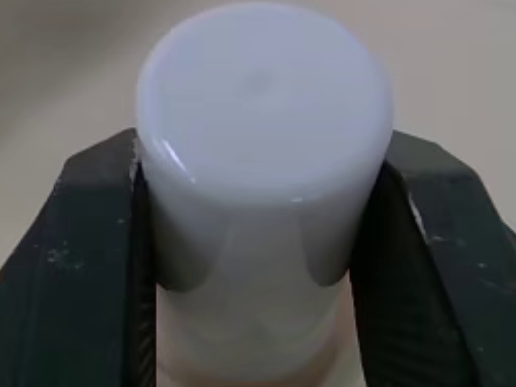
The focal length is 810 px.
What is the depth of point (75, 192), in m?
0.076
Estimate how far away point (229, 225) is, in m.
0.076
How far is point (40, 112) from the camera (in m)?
0.214
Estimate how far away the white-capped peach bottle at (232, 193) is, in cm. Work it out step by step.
True span ≈ 2.1 cm
Endpoints: (151, 193), (369, 193)
Span in pixels = 369 − 151 = 218 px
Distance = focal length × true span ÷ span in pixels = 810 × 2.1 ÷ 218 = 7.8 cm
